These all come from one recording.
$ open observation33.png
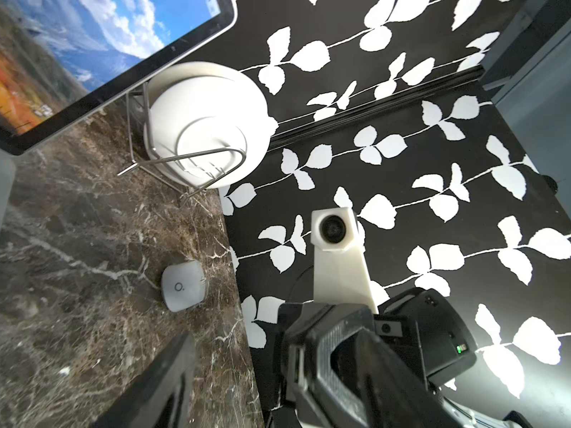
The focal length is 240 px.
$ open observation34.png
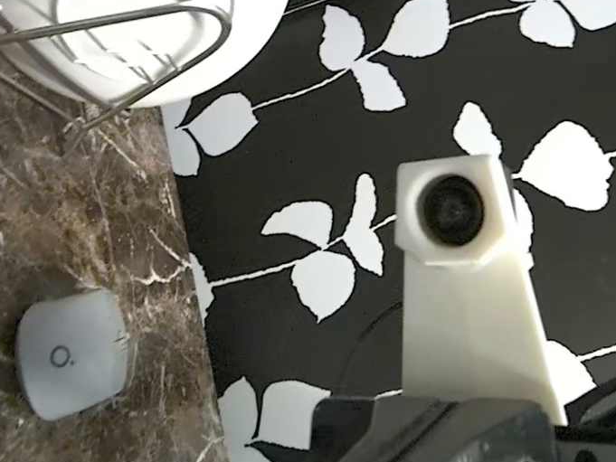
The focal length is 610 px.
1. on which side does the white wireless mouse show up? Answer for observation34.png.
left
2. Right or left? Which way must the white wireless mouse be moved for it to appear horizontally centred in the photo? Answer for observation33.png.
right
